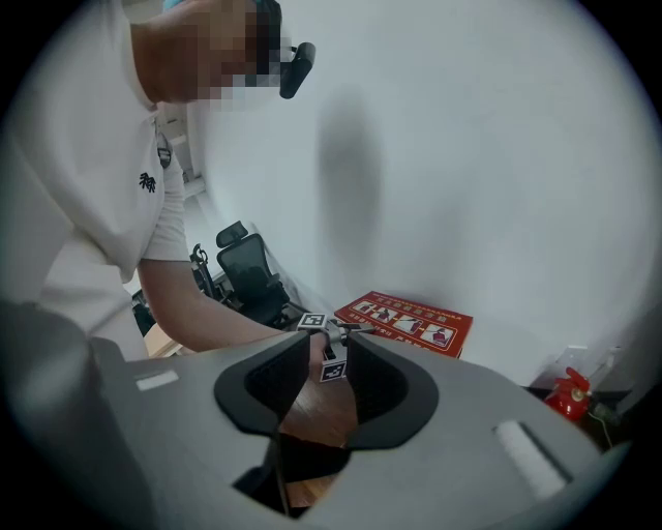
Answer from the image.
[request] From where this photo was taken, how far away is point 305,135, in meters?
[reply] Around 0.471 m
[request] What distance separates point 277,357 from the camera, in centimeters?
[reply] Around 7.3 cm
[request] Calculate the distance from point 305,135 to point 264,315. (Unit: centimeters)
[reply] Around 161.7 cm
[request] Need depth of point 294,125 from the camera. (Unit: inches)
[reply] Around 18.7 in
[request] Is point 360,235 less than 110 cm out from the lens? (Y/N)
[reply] Y
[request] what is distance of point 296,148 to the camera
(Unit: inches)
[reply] Around 20.7 in
